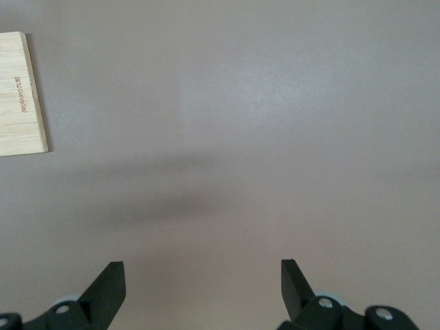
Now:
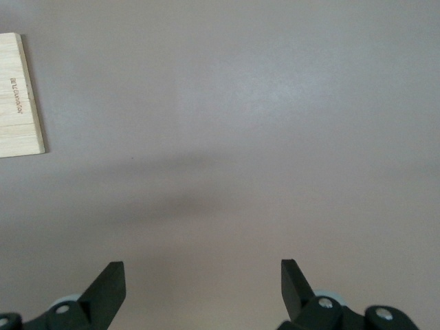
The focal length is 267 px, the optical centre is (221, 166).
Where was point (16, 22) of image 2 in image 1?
[21, 21]
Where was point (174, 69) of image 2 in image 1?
[178, 70]
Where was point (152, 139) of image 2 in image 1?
[155, 139]
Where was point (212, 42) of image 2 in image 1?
[216, 43]
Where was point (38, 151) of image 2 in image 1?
[42, 150]
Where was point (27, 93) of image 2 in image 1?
[32, 92]
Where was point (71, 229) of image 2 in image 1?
[73, 228]
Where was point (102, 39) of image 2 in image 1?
[106, 39]
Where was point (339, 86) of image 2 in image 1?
[342, 88]
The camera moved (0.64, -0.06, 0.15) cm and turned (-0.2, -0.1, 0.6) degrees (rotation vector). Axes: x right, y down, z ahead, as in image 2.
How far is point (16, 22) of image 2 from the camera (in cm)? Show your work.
Match in image 1: (21, 21)
Lens distortion: small
With the camera's turn undone = (21, 21) rotated by (0.2, 0.1, -0.6) degrees = (20, 22)
Parallax in x = 20 - 16 = 4 px, too small to triangulate
Estimated depth ≈ 51.9 cm
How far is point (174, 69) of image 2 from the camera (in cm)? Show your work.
Match in image 1: (178, 70)
Lens distortion: small
With the camera's turn undone = (178, 70) rotated by (0.2, 0.1, -0.6) degrees = (177, 69)
Parallax in x = 177 - 174 = 3 px, too small to triangulate
Estimated depth ≈ 53.2 cm
